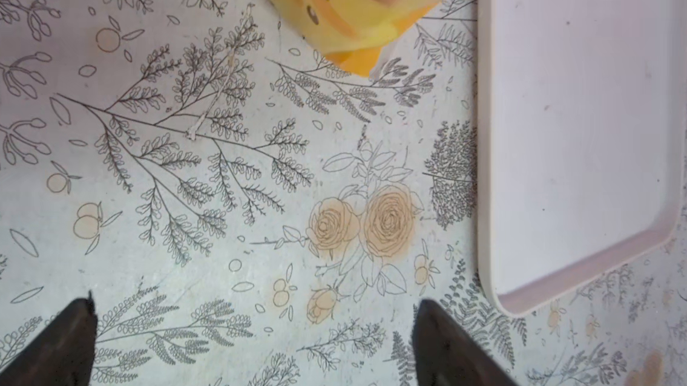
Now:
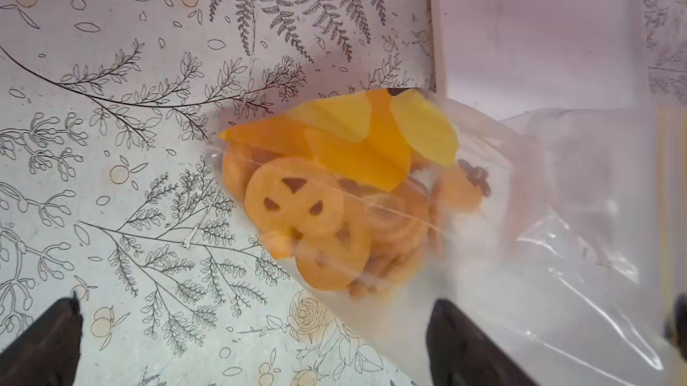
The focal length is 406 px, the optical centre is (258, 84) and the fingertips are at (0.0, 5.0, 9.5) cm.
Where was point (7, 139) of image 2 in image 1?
out of view
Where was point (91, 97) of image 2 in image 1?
out of view
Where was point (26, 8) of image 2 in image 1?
out of view
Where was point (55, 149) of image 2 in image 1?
out of view
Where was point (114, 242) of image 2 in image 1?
[102, 125]
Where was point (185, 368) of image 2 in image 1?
[189, 281]
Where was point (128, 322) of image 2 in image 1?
[120, 222]
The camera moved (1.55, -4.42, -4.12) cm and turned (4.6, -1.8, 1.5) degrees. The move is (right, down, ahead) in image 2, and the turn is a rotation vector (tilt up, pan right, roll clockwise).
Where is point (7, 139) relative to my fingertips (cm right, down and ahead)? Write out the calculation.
Same point in image 1: out of view, so can't triangulate
Depth ≈ 18.5 cm
Right of the camera ≈ -11.4 cm
Down from the camera ≈ 2.3 cm
From the fingertips = (right, down, depth) - fingertips = (-11.4, 2.3, 18.5) - (0.0, 5.0, 9.5) = (-11.4, -2.7, 9.0) cm
Between the fingers? no
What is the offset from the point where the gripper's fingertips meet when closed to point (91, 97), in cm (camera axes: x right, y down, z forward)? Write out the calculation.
Same point in image 1: out of view, so can't triangulate
Depth ≈ 20.0 cm
Right of the camera = (x - centre x) * depth / focal length = (91 - 258) * 20.0 / 406 = -8.2 cm
Down from the camera = (y - centre y) * depth / focal length = (97 - 84) * 20.0 / 406 = 0.6 cm
From the fingertips = (right, down, depth) - fingertips = (-8.2, 0.6, 20.0) - (0.0, 5.0, 9.5) = (-8.2, -4.4, 10.5) cm
Between the fingers? no
